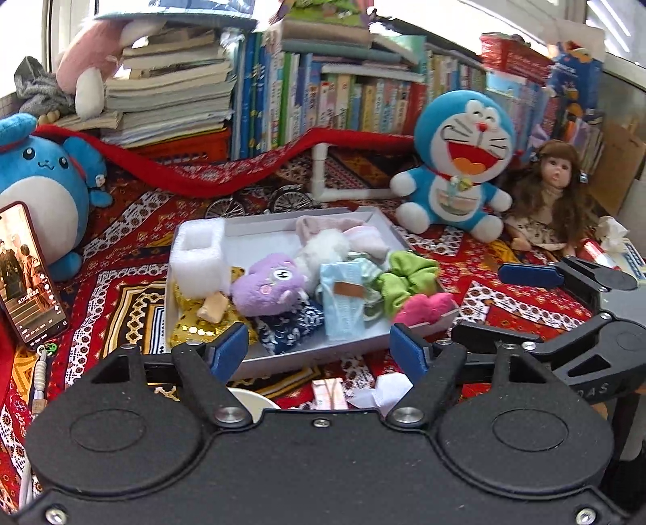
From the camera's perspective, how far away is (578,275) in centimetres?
16.4

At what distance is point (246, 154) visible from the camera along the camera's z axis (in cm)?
47.2

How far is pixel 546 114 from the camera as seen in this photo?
0.602 m

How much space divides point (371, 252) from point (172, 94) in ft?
1.158

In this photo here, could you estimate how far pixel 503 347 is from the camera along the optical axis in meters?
0.090

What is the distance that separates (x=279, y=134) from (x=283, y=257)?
11.05 inches

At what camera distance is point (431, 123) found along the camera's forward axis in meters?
0.397

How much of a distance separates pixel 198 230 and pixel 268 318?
4.25 inches

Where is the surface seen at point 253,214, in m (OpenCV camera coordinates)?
(-0.104, -0.061, 0.453)

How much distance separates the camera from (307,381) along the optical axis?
262mm

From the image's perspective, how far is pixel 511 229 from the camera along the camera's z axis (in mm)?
489

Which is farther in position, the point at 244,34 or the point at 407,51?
the point at 407,51

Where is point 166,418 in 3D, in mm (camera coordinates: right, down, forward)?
(-34, 36, 53)

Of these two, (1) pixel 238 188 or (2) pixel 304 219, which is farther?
(1) pixel 238 188

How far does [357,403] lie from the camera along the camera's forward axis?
242 mm

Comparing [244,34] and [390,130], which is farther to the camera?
[390,130]

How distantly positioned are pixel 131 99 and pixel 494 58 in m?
0.802

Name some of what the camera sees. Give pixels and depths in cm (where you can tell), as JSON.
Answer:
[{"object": "shallow white tray", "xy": [279, 354], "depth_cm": 25.7}, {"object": "phone", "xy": [28, 279]}, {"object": "white foam block", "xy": [198, 259], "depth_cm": 24.8}, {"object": "blue round plush", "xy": [36, 194]}, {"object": "purple plush", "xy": [269, 289], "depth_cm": 26.5}, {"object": "Doraemon plush", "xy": [456, 178], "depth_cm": 42.6}]
